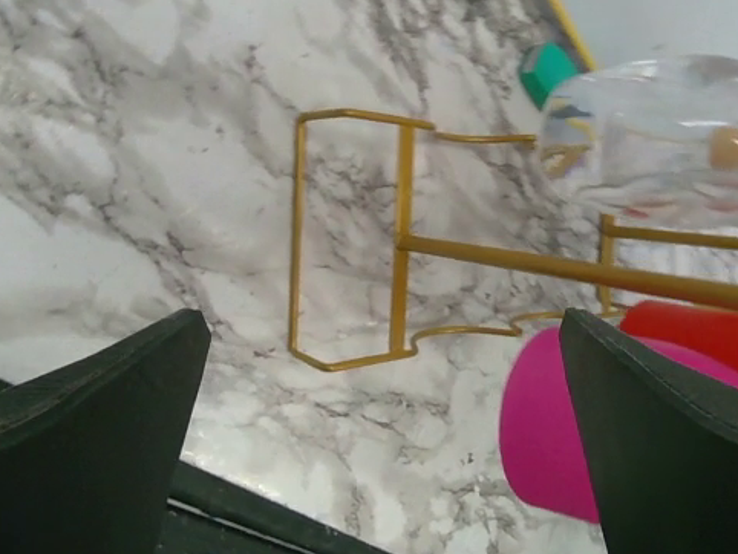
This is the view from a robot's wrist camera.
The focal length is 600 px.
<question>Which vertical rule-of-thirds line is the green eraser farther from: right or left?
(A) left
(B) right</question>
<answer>A</answer>
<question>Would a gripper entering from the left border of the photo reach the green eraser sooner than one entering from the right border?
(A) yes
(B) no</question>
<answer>B</answer>
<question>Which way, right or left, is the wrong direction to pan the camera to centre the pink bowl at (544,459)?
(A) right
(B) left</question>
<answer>B</answer>
